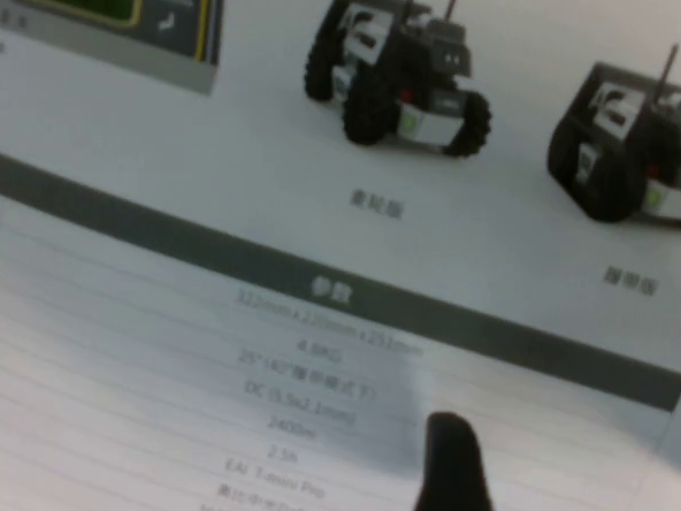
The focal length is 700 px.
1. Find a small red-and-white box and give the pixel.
No small red-and-white box in view, so I can't say.
